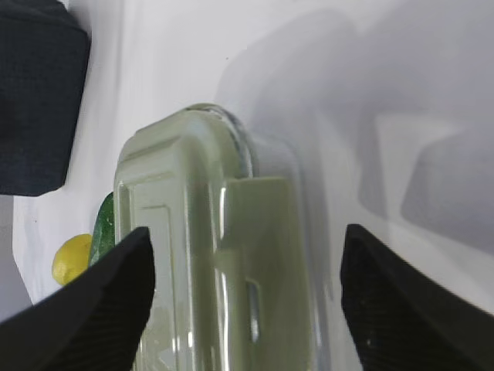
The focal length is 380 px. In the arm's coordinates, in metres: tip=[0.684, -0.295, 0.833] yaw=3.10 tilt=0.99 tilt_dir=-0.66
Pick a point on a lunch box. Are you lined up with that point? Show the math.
Lunch box: pixel (209, 256)
Spot straight below the gripper: (348, 239)
Offset right in the image: about -0.025 m
Offset up in the image: about -0.004 m
Image right, in the arm's axes = (cos(yaw), sin(yaw)) = (cos(3.10), sin(3.10)) = (-0.999, 0.042)
Image up, in the arm's axes = (-sin(yaw), cos(yaw)) = (-0.042, -0.999)
Move = offset right * image right + offset up * image up = -0.025 * (-0.999, 0.042) + (-0.004) * (-0.042, -0.999) = (0.025, 0.003) m
Goal = tip + move = (0.684, -0.295) + (0.025, 0.003) = (0.709, -0.292) m
Distance to move = sqrt(0.025^2 + 0.003^2) = 0.025 m
Lined up (within 0.02 m)? 0.025 >= 0.02, so no
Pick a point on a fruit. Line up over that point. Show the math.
Fruit: pixel (72, 259)
Spot straight below the gripper: (348, 239)
Offset right in the image: about -0.305 m
Offset up in the image: about -0.038 m
Image right, in the arm's axes = (cos(yaw), sin(yaw)) = (cos(3.10), sin(3.10)) = (-0.999, 0.042)
Image up, in the arm's axes = (-sin(yaw), cos(yaw)) = (-0.042, -0.999)
Move = offset right * image right + offset up * image up = -0.305 * (-0.999, 0.042) + (-0.038) * (-0.042, -0.999) = (0.306, 0.025) m
Goal = tip + move = (0.684, -0.295) + (0.306, 0.025) = (0.990, -0.270) m
Distance to move = sqrt(0.306^2 + 0.025^2) = 0.307 m
Already lined up (within 0.02 m)? 0.307 >= 0.02, so no
